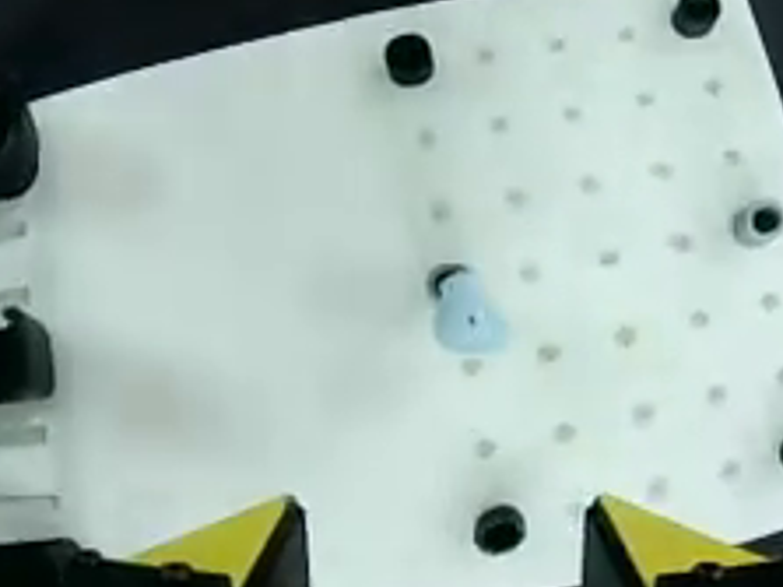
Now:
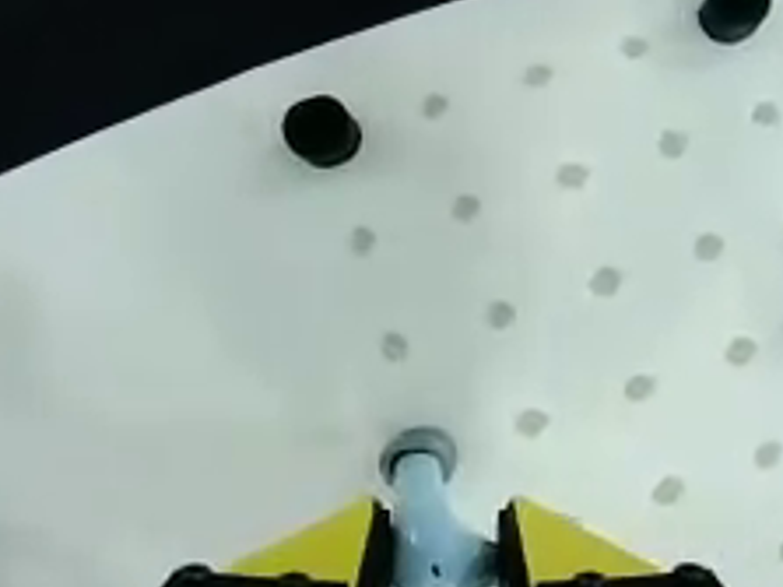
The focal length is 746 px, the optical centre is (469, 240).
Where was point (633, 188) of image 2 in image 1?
[615, 126]
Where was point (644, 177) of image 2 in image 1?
[623, 120]
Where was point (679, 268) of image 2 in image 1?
[642, 183]
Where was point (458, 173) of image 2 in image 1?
[496, 102]
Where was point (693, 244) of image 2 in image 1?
[653, 168]
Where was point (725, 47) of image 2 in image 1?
[688, 40]
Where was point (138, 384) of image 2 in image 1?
[241, 227]
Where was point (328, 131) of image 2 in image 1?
[415, 60]
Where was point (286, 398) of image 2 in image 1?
[356, 243]
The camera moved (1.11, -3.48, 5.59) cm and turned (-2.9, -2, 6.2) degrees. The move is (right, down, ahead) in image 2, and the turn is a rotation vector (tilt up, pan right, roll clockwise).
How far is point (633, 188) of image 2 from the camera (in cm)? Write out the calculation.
Match in image 1: (615, 126)
Lens distortion: small
Without the rotation = (615, 126) rotated by (2.9, 2, -6.2) degrees = (628, 69)
Shift in y = 69 - 188 = -119 px
Pixels from centre = 69 - 240 = -171 px
Depth = (focal length × move down - pixels from centre × move ahead) / shift = (746 × (-3.48) - (-171) × 5.59) / (-119) = (-2596.08 - (-955.89)) / (-119) = -1640.19 / (-119) = 13.8 cm
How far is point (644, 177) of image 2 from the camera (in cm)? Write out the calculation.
Match in image 1: (623, 120)
Lens distortion: small
Without the rotation = (623, 120) rotated by (2.9, 2, -6.2) degrees = (636, 62)
Shift in y = 62 - 177 = -115 px
Pixels from centre = 62 - 240 = -178 px
Depth = (focal length × move down - pixels from centre × move ahead) / shift = (746 × (-3.48) - (-178) × 5.59) / (-115) = (-2596.08 - (-995.02)) / (-115) = -1601.06 / (-115) = 13.9 cm
